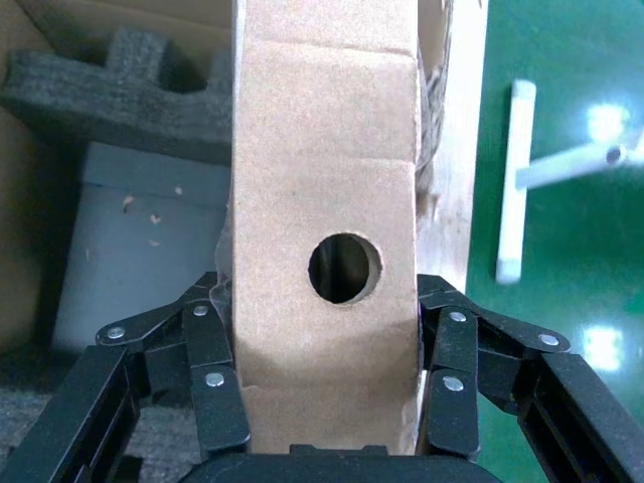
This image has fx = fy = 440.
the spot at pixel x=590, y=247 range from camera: 1.31 meters
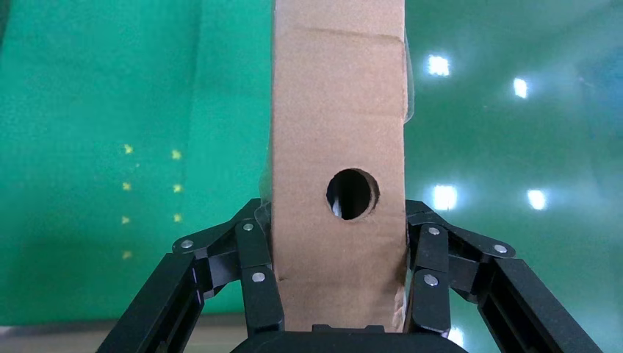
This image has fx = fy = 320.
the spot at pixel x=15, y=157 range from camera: 0.47 meters
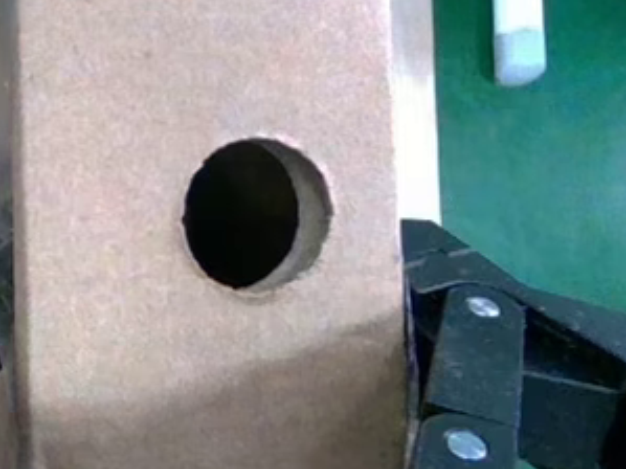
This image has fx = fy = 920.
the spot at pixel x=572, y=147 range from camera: 1.30 meters
